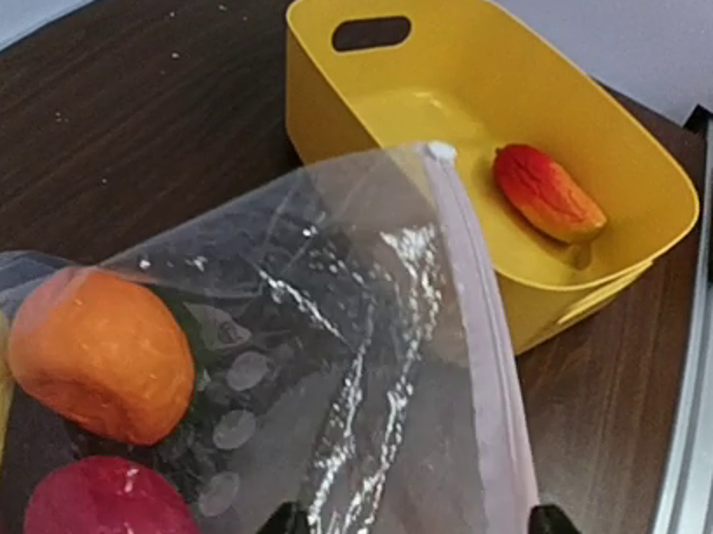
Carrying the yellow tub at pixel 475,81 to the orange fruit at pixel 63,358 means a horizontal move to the left in the frame.
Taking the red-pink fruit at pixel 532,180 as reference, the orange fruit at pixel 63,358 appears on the left side in the photo.
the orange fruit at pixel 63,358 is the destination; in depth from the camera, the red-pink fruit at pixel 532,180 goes closer
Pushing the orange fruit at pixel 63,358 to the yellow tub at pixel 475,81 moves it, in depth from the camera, farther
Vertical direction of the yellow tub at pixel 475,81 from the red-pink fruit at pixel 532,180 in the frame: up
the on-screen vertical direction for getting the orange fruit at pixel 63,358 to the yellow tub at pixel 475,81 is up
